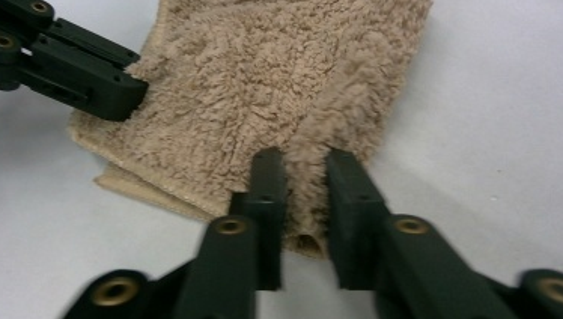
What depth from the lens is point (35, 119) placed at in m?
0.174

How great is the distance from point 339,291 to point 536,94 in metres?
0.099

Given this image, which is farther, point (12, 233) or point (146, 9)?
point (146, 9)

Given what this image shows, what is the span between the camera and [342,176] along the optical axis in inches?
3.10

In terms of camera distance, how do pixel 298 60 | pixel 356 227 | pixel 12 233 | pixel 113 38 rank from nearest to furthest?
pixel 356 227
pixel 298 60
pixel 12 233
pixel 113 38

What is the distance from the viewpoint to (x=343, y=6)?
0.128 metres

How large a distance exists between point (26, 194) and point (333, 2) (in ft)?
0.540

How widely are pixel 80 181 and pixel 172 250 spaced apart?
62mm

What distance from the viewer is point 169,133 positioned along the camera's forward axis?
0.114 m

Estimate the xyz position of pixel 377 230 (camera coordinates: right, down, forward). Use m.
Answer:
(0.020, 0.015, 0.069)

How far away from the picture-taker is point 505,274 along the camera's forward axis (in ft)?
0.316

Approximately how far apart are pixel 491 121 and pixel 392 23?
0.050 m

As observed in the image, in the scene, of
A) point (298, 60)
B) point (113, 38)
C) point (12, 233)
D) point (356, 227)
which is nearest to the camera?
point (356, 227)

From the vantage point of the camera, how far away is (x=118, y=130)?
123 millimetres

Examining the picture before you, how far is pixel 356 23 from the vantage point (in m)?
0.116

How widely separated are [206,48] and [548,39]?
13.3 cm

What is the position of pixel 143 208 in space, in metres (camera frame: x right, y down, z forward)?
(-0.057, 0.020, 0.133)

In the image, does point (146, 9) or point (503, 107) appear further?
point (146, 9)

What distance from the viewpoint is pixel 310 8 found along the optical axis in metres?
0.133

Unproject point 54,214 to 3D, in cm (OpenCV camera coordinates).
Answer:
(-10.1, 2.4, 14.2)

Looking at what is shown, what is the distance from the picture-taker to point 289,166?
9.2 centimetres

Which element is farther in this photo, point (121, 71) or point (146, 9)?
point (146, 9)

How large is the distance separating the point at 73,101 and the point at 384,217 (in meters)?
0.122
